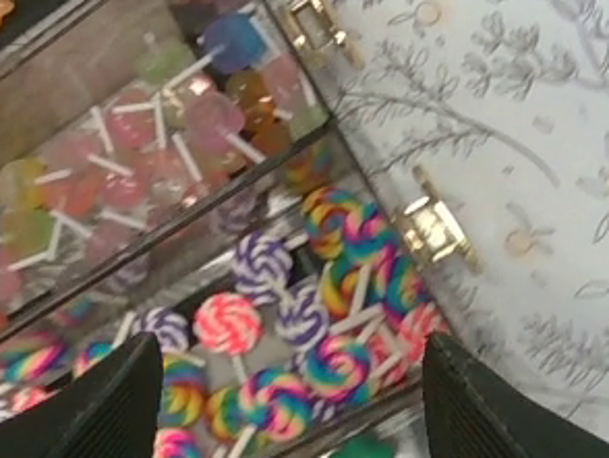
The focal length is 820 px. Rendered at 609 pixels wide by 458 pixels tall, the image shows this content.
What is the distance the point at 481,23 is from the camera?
294 millimetres

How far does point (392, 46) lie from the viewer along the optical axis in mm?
302

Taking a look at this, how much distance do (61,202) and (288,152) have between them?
0.372 feet

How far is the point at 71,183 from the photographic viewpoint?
0.324m

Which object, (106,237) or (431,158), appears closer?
(431,158)

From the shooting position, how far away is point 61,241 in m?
0.324

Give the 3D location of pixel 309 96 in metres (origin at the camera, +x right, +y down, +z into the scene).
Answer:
(0.002, -0.047, 0.294)

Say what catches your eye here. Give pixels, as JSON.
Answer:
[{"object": "clear divided box", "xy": [307, 19]}]

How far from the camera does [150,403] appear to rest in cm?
13.2

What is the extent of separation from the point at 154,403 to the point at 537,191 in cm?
18.7

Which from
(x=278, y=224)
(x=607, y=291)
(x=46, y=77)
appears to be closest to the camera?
(x=607, y=291)

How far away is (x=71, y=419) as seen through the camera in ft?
0.327

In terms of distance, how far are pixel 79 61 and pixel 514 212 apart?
178mm

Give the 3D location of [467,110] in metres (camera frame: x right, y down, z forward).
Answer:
(0.058, -0.042, 0.293)

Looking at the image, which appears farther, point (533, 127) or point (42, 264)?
point (42, 264)

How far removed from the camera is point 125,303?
321 mm

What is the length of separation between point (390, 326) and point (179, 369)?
8.2cm

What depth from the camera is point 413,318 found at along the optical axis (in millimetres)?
272
